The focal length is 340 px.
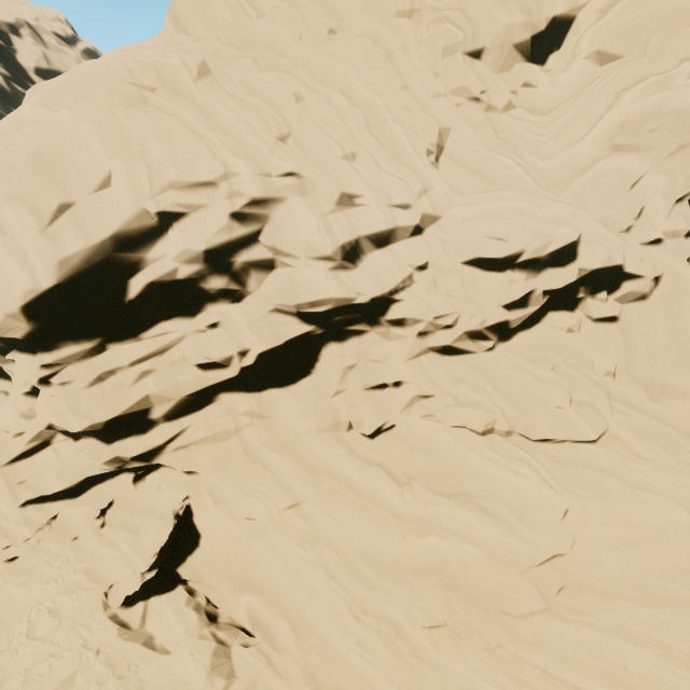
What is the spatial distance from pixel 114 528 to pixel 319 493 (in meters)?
8.13

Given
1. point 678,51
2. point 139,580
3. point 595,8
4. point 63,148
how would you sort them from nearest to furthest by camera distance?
point 63,148, point 139,580, point 678,51, point 595,8

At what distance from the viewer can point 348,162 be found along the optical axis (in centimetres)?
1263

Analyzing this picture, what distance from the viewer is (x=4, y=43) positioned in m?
53.2

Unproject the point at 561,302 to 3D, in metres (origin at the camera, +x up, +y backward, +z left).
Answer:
(1.71, -13.85, -8.68)

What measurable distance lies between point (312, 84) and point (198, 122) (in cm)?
599

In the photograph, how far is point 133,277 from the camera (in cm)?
1093

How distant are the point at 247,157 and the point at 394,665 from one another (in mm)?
15544

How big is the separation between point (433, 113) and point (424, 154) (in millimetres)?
2759

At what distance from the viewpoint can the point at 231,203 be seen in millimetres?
10289

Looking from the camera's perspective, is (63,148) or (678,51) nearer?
(63,148)

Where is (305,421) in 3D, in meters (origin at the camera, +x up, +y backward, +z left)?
(-3.00, -13.63, 1.55)

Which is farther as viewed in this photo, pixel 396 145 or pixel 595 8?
pixel 595 8

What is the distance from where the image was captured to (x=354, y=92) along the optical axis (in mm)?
14320

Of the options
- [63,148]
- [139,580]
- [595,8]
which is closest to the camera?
[63,148]

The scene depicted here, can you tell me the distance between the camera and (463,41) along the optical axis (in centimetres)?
1563

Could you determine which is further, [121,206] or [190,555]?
[190,555]

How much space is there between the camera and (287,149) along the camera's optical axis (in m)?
11.7

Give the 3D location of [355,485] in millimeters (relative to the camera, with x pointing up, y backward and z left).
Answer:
(-5359, -13141, -390)

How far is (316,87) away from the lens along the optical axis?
13.9 m

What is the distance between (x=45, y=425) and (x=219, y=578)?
862cm

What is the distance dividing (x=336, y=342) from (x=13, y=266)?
10.00 meters

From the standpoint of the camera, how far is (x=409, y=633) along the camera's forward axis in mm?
10250
